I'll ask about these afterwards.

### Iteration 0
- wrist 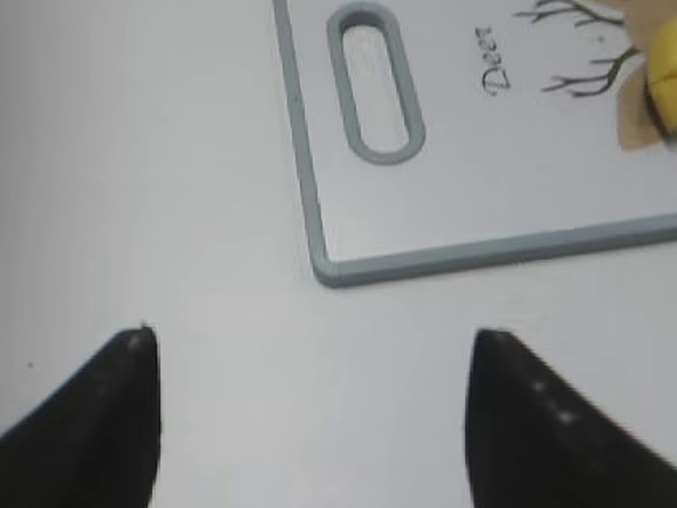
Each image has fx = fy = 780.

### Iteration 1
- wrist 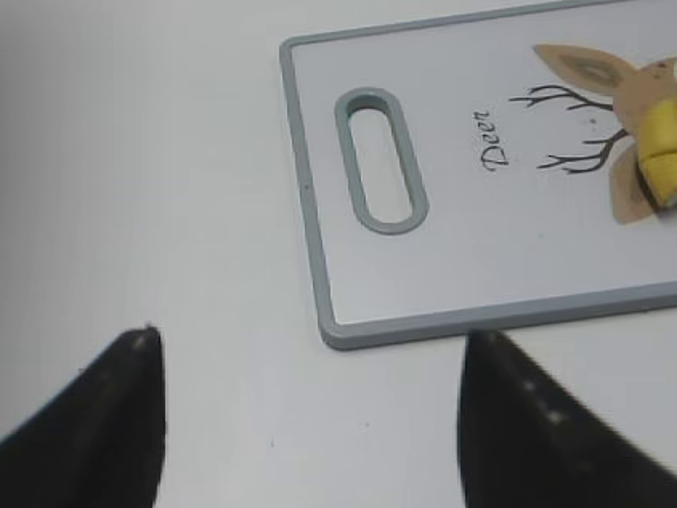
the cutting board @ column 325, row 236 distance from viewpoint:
41.9cm.
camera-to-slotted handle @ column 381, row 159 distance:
45.0cm.
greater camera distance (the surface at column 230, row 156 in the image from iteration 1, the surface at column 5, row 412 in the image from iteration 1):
The surface at column 230, row 156 in the image from iteration 1.
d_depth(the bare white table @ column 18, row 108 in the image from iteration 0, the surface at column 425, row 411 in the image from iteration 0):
7.4cm.
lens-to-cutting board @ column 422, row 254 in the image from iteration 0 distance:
36.3cm.
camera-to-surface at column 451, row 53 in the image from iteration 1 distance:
49.5cm.
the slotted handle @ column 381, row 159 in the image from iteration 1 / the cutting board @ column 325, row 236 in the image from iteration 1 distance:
6.3cm.
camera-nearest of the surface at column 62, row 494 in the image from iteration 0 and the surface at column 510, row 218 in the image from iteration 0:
The surface at column 62, row 494 in the image from iteration 0.
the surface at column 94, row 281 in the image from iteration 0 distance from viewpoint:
36.6cm.
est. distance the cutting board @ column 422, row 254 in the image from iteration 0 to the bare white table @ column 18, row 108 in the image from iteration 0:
22.9cm.
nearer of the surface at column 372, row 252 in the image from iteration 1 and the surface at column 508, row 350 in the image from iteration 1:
The surface at column 508, row 350 in the image from iteration 1.
